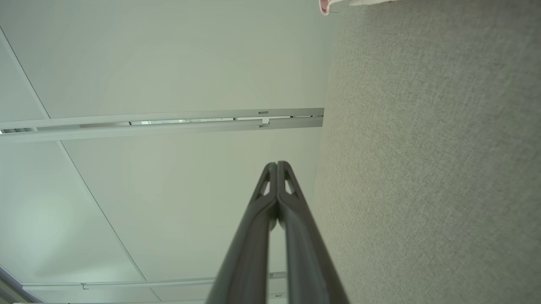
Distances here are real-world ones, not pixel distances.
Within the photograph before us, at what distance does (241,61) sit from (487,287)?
0.669 m

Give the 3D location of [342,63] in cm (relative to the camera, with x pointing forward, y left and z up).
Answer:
(31.2, -10.7, 12.9)

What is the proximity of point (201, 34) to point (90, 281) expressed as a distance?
1403 mm

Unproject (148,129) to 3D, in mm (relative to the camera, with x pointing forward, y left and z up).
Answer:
(695, 410, 67)

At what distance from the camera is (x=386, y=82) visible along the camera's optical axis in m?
0.204

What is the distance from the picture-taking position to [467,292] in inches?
5.18

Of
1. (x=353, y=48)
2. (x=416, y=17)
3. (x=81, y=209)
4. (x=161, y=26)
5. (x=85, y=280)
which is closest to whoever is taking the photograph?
(x=416, y=17)

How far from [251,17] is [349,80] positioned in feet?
1.448

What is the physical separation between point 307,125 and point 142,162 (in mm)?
625

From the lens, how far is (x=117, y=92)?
0.641 m

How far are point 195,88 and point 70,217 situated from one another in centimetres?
80.4

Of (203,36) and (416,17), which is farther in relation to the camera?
(203,36)

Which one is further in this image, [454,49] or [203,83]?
[203,83]

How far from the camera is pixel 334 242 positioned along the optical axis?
1.197 ft

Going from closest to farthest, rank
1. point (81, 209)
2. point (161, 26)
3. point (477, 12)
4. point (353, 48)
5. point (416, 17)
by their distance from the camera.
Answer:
1. point (477, 12)
2. point (416, 17)
3. point (353, 48)
4. point (161, 26)
5. point (81, 209)

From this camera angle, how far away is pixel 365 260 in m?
0.258

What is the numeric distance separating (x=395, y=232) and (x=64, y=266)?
1518mm

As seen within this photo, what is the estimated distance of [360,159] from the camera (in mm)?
259

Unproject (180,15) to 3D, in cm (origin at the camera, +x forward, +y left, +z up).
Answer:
(55.9, 24.8, 36.7)

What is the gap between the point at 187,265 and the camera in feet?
3.553

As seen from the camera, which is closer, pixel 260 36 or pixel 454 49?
pixel 454 49

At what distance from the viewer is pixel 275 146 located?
79.5cm

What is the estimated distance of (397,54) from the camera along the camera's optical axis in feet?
0.608
